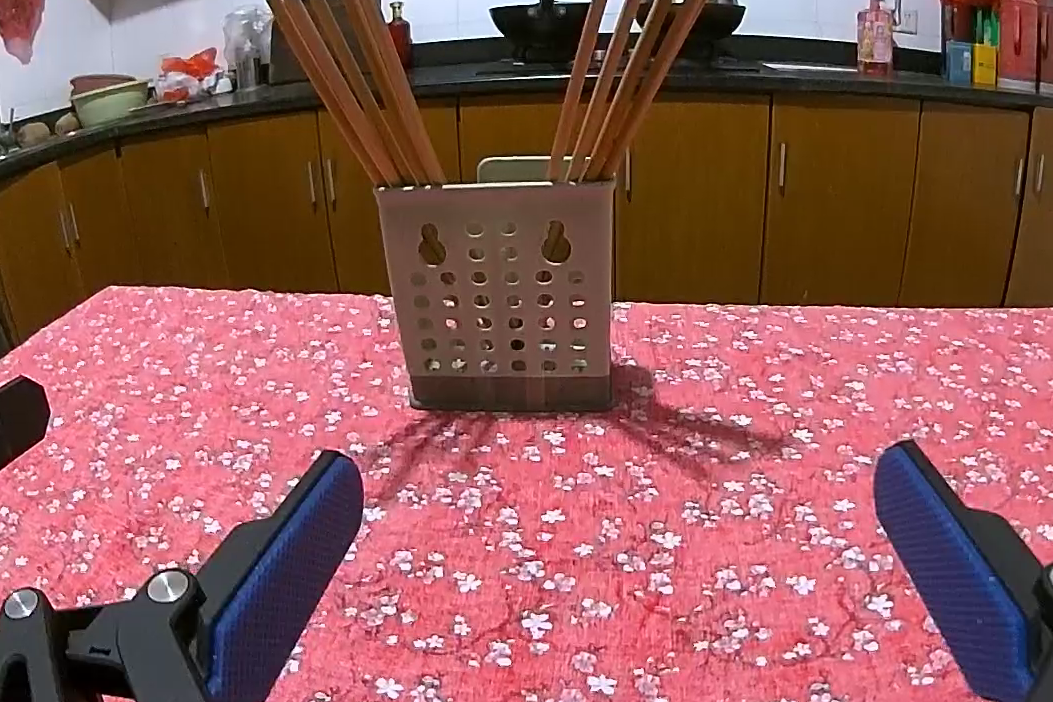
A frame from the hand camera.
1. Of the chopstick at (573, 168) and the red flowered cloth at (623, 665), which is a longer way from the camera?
the chopstick
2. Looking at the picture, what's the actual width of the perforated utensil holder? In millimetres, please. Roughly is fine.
128 mm
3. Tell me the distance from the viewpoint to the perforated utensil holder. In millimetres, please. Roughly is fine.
339 mm
